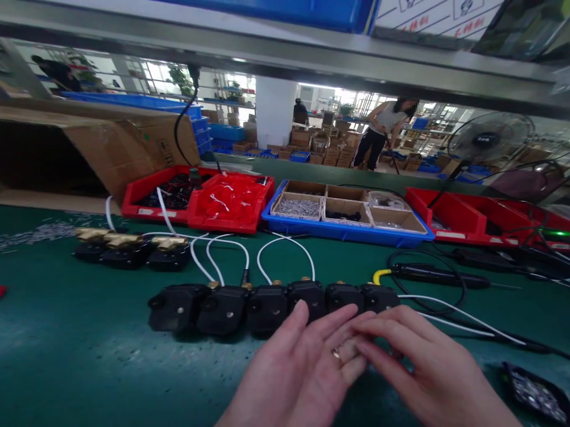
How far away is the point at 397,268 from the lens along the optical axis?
0.378 meters

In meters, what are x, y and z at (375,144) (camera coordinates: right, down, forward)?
(1.253, -1.264, 2.427)

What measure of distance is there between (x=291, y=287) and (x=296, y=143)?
3687mm

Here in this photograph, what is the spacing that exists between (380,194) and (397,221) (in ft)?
0.437

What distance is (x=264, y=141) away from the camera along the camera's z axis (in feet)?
11.084

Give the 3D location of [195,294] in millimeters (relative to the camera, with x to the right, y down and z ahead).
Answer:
(-119, 145, 272)

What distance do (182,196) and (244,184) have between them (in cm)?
16.5

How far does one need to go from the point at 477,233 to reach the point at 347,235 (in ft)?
1.260

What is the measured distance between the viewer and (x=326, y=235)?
0.470 metres

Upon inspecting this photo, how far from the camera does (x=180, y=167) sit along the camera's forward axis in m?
0.627

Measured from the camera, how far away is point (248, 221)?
450 millimetres

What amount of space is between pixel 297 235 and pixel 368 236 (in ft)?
0.604

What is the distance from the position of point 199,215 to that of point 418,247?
562 millimetres

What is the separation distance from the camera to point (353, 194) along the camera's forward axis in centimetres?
64.2

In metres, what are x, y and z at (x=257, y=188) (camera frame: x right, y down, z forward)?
(-0.072, -0.092, 0.533)

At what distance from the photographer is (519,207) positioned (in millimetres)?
516

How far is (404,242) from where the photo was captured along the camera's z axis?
44.8 cm

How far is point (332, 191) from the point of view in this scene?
0.642 m
